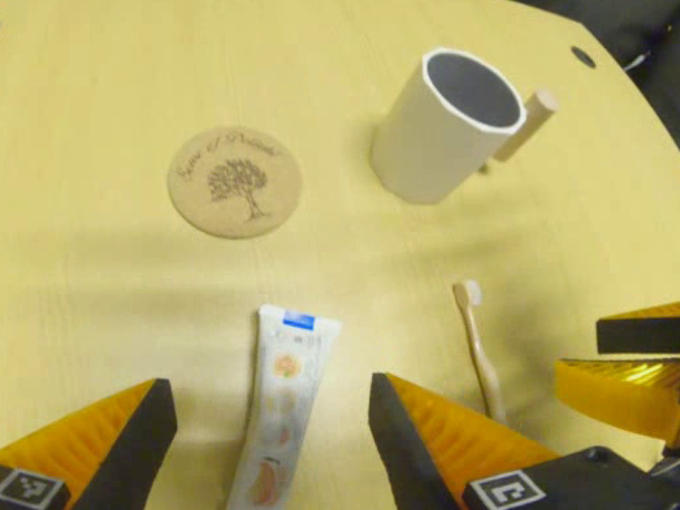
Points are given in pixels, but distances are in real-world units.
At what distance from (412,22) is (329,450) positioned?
1.668 ft

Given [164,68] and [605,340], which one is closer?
[605,340]

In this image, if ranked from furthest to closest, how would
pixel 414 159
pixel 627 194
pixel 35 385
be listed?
pixel 627 194 > pixel 414 159 > pixel 35 385

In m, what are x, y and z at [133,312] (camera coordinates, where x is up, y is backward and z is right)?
(-0.042, -0.220, -0.119)

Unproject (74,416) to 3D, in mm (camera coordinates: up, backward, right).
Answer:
(-62, -104, -80)

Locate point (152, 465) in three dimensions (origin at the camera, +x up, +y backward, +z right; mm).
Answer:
(-82, -111, -57)

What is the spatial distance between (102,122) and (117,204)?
0.272 ft

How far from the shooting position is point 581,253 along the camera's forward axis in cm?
35.4

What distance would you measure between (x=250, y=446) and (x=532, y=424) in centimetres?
20.8

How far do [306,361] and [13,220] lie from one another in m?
0.215

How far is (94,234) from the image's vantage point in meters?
0.228

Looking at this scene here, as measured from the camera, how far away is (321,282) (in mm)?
265

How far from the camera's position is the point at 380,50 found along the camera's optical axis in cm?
38.6

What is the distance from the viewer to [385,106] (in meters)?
0.350

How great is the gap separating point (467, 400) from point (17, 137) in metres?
0.392

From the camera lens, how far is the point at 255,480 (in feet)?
0.614

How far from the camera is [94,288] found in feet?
0.712

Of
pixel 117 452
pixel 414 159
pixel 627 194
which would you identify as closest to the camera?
pixel 117 452

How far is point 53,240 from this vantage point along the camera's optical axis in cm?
21.7

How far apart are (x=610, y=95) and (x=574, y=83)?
11.2 cm

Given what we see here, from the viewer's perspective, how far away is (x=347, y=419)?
0.236 m
